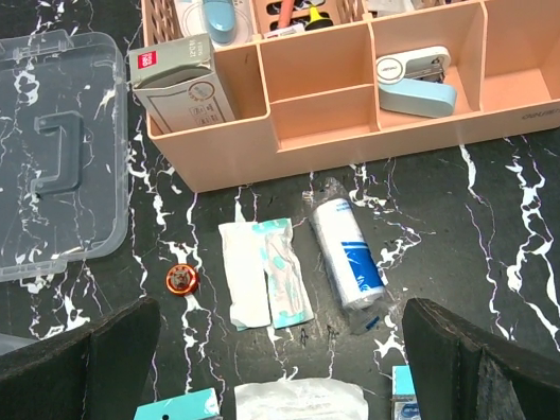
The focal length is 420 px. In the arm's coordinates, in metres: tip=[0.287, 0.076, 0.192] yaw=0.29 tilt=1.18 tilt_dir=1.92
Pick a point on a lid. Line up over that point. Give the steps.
Lid: at (46, 129)
Where the gripper would land: (315, 348)
Gap right in the image: about -0.251 m
Gap up in the image: about 0.203 m
Image right, in the arm's axes = (cos(yaw), sin(yaw)) = (cos(0.29), sin(0.29)) = (0.958, 0.286)
Image up, in the arm's axes = (-sin(yaw), cos(yaw)) = (-0.286, 0.958)
Move = gap right * image right + gap up * image up = -0.251 * (0.958, 0.286) + 0.203 * (-0.286, 0.958) = (-0.299, 0.123) m
New position = tip + move = (0.287, 0.076) + (-0.299, 0.123) = (-0.012, 0.199) m
Length of the move = sqrt((-0.299)^2 + 0.123^2) = 0.323 m
Lined up before the move (within 0.02 m)? 0.323 >= 0.02, so no
